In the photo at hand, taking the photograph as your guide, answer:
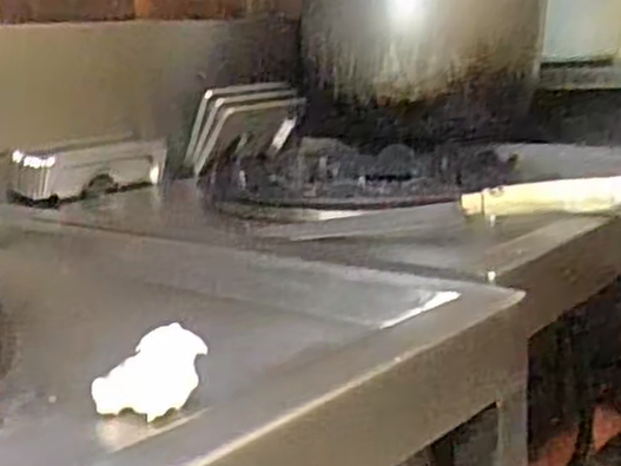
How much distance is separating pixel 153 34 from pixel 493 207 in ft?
2.07

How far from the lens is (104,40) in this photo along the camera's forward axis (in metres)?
1.11

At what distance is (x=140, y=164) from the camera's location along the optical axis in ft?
3.37

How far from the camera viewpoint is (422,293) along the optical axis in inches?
19.21

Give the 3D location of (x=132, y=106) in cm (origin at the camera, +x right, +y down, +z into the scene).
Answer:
(-23.7, -16.8, 115.7)

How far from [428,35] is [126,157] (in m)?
0.40

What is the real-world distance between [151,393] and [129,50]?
2.753 ft

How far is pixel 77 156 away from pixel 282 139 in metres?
0.32

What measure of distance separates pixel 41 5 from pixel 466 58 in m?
0.53

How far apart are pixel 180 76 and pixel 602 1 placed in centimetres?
94.8

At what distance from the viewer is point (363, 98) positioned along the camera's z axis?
3.684 ft

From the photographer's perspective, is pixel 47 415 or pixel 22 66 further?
pixel 22 66

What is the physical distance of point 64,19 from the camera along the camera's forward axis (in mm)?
1067

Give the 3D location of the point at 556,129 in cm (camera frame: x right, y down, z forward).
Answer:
(30.8, -13.0, 112.1)

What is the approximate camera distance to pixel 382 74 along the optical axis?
1.11m

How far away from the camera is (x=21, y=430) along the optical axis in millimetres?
370

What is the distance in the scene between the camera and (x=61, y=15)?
3.490 feet

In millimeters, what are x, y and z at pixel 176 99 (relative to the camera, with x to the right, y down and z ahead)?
(-183, -181, 1183)

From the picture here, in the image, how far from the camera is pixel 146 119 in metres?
1.17

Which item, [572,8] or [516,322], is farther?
[572,8]

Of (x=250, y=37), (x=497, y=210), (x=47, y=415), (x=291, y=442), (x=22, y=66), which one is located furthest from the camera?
(x=250, y=37)

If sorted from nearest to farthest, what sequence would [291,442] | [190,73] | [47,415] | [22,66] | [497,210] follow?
[291,442], [47,415], [497,210], [22,66], [190,73]

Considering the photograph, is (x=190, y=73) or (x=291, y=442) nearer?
(x=291, y=442)
